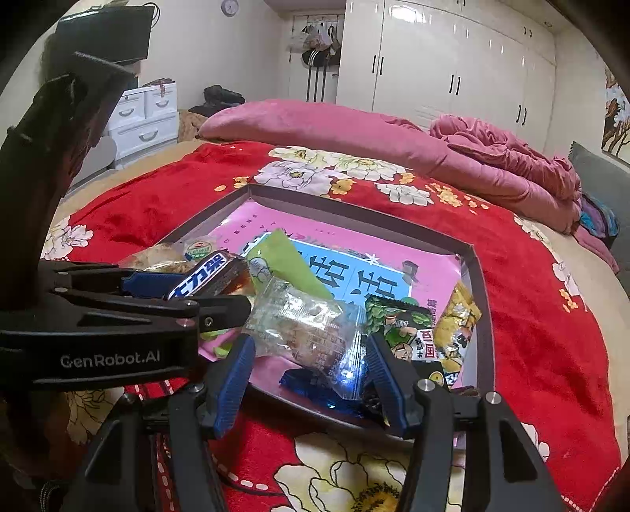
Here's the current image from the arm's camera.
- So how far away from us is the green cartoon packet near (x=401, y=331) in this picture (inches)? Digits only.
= 5.1
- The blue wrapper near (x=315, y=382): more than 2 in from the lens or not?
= Yep
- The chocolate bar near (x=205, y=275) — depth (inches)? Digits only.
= 6.1
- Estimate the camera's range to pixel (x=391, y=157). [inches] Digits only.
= 20.8
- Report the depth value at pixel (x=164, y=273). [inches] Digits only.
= 5.7
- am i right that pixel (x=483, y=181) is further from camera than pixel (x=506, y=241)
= Yep
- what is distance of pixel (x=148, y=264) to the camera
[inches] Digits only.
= 6.2
